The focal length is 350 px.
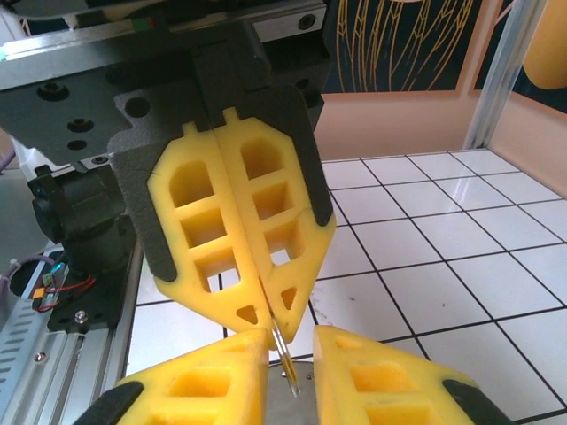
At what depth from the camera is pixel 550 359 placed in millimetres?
357

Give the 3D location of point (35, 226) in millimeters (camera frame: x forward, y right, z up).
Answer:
(513, -366, -15)

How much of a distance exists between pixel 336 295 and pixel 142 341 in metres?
0.222

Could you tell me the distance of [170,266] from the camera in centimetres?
8.8

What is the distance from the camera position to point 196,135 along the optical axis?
0.292ft

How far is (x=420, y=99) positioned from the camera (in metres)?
0.746

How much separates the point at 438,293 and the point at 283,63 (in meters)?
0.388

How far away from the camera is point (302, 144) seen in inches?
3.74

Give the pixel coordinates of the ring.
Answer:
(290, 365)

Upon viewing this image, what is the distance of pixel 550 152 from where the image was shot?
668 mm

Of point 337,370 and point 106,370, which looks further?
point 106,370

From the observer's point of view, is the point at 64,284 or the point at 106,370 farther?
the point at 64,284

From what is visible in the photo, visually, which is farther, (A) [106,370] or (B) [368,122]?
(B) [368,122]

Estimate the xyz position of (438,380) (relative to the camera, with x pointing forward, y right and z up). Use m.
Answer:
(0.063, 0.028, -0.030)

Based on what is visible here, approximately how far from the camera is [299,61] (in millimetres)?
122

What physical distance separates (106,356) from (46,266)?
177 millimetres

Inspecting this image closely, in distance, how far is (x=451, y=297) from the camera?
1.382 ft

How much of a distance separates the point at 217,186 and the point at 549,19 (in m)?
0.832
